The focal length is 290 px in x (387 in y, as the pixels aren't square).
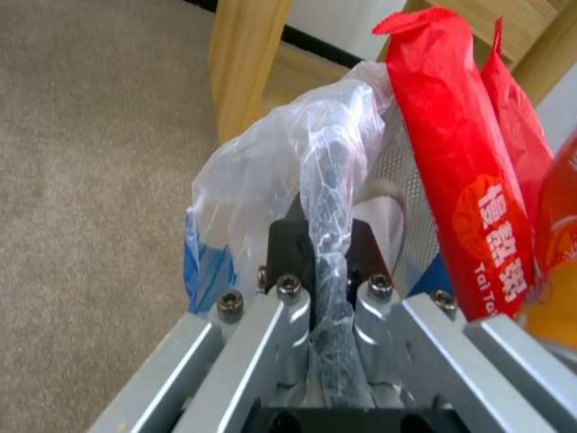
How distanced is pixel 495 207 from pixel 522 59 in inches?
26.55

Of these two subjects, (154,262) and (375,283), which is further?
(154,262)

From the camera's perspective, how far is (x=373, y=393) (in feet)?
0.31

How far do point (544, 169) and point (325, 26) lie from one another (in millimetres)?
1137

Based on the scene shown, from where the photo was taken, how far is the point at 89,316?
0.39 meters

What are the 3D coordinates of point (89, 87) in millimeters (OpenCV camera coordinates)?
(-412, -201, 603)

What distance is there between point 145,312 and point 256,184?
1.175ft

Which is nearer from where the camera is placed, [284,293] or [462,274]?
[284,293]

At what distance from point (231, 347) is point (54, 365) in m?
0.40

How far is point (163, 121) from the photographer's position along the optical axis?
2.092 ft

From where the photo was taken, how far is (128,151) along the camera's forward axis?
0.56 meters

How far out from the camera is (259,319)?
79 millimetres

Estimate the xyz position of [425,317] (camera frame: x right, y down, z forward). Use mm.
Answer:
(36, 20, 77)

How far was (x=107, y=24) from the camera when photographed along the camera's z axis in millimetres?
737

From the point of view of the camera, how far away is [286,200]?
0.431ft

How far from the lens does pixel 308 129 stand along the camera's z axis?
0.11 m

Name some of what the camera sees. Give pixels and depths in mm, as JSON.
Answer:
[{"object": "red wrapper", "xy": [457, 181], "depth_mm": 124}]

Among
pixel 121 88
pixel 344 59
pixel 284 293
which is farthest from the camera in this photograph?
pixel 344 59
